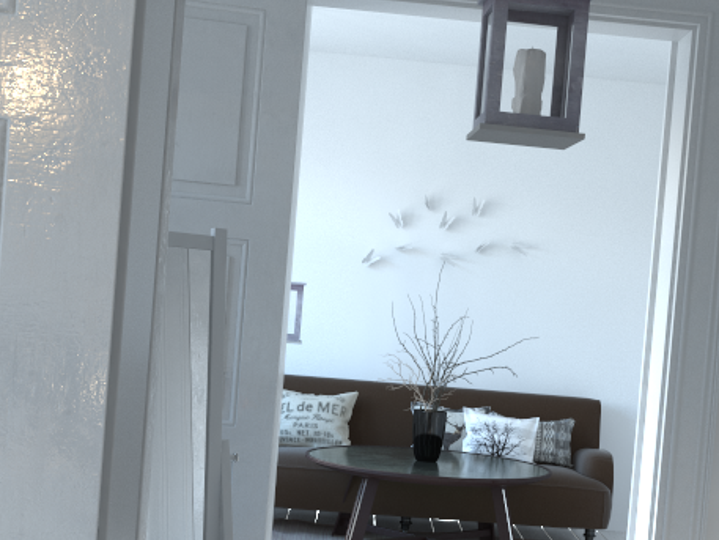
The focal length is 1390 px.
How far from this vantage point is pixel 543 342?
8.62 metres

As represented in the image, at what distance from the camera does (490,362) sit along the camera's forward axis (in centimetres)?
862

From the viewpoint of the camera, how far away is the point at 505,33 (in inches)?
118

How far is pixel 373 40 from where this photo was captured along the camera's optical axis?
8136mm

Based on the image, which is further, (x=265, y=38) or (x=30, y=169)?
(x=265, y=38)

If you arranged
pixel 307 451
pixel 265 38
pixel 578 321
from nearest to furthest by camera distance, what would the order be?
pixel 265 38, pixel 307 451, pixel 578 321

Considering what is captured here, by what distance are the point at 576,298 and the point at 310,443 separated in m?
1.90

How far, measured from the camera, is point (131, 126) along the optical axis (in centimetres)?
164

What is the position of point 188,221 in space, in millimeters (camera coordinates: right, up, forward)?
(-543, 152, 4531)

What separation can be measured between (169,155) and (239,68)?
2696 millimetres

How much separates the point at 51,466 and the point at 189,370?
94.0 inches

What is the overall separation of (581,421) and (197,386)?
15.7 ft

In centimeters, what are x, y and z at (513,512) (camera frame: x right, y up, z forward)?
(85, -134, 762)

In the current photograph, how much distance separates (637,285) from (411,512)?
2158mm

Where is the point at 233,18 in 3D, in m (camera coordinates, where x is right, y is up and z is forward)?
(-0.40, 0.80, 4.57)

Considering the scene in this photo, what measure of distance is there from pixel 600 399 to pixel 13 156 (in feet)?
24.2

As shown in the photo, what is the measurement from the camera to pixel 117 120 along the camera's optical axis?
61.4 inches

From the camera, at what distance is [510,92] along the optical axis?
2.99 m

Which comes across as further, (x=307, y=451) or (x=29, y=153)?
(x=307, y=451)

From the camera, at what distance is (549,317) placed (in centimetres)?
863

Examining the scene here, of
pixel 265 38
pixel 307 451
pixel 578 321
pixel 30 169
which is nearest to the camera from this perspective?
pixel 30 169

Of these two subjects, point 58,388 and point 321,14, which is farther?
point 321,14

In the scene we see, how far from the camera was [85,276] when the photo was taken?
1.55 metres
